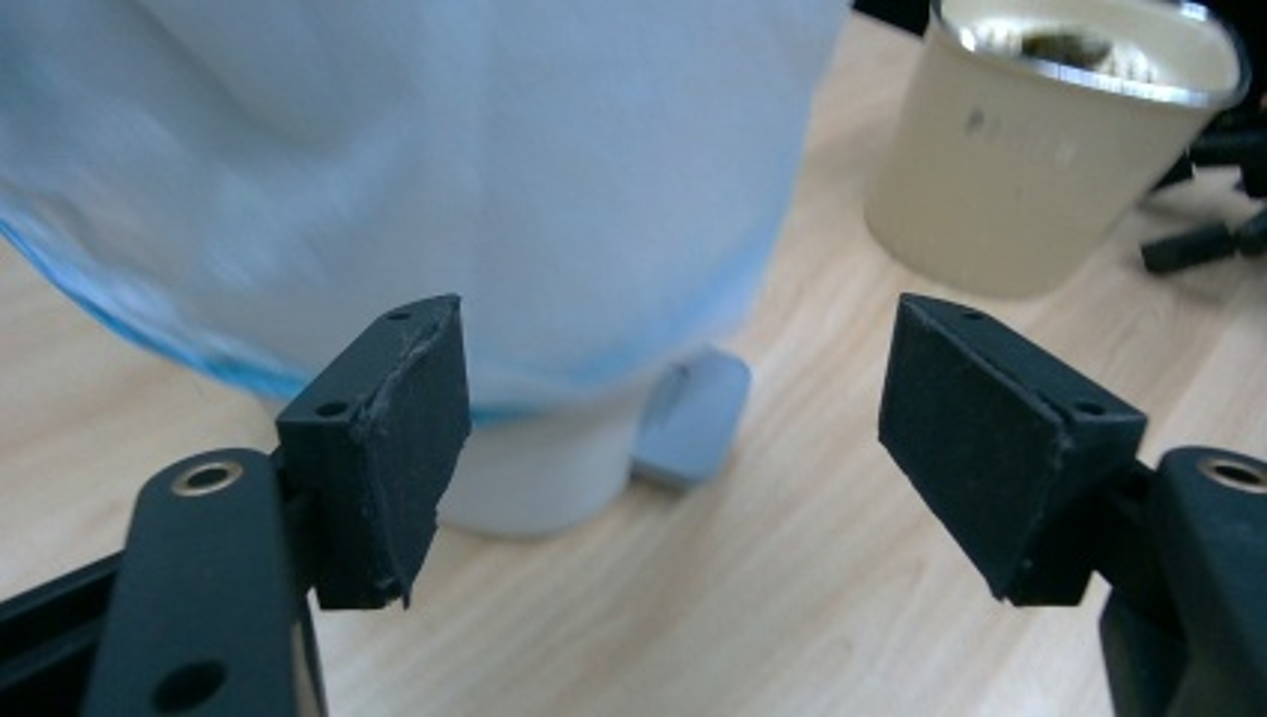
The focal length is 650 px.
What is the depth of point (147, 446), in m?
0.276
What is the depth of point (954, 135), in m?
0.330
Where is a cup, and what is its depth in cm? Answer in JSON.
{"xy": [1068, 91], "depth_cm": 28.6}
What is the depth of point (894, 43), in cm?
61.8
